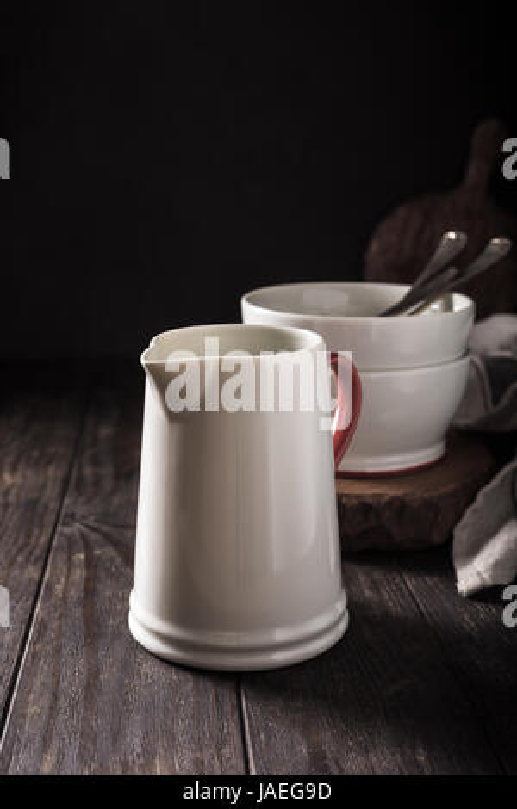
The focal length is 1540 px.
The white bowl at column 364, row 322 vs the white ceramic pitcher: is the first one nearer the camera?
No
Give me the direct distance from the white ceramic pitcher at column 236, row 512 to the white bowl at column 364, row 322. Give it in cm.
18.9
Pick the farther one: the point at column 126, row 627 or the metal spoon at column 429, row 271.
metal spoon at column 429, row 271
I want to know how far the point at column 512, row 570 is from the camera. Give it in cm.
88.5
Camera distance of the point at column 11, row 587? Give it in cm.
89.3
What is the distance between the camera and the point at column 257, row 345? Give it in cm.
84.4
Say how far the point at column 11, row 587 is from the metal spoon at column 429, row 271. Give it in cm.
33.4
The point at column 257, row 345 from the point at column 512, row 570, distance? Give it in cm.
19.8
